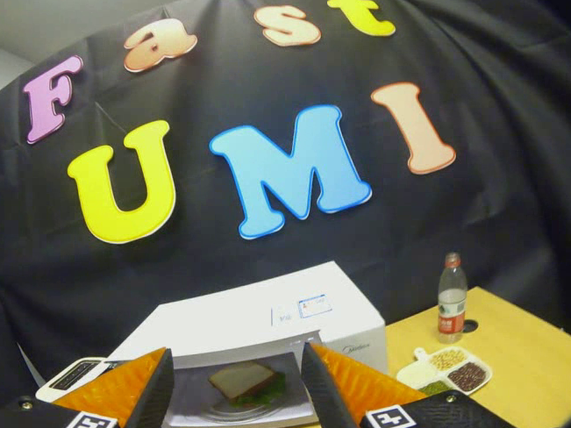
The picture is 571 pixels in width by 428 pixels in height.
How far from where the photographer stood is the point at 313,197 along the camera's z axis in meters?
0.685

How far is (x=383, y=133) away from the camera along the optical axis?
0.709 meters

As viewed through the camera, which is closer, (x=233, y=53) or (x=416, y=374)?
(x=416, y=374)

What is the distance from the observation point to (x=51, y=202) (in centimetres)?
58.3

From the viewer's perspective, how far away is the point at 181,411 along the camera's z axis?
382 mm

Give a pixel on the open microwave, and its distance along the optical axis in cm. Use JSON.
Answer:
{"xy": [273, 317], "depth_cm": 39.8}

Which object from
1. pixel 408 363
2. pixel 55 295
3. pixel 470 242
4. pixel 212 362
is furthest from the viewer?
pixel 470 242

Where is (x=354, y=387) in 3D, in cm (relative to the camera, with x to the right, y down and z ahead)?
(3.4, 8.2, 9.6)

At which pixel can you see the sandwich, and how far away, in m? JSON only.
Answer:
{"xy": [242, 381], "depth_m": 0.422}

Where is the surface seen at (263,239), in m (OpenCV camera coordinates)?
(-0.052, 0.070, 0.666)

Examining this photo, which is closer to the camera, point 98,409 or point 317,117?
point 98,409

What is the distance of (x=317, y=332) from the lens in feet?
1.066

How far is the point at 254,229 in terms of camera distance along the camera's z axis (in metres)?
0.666

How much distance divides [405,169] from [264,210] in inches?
15.90

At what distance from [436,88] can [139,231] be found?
100.4 cm

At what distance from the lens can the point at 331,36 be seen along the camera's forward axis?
2.332ft

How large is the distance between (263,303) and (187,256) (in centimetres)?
26.9

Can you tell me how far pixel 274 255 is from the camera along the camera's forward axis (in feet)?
2.189

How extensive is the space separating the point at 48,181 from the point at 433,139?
3.688 ft
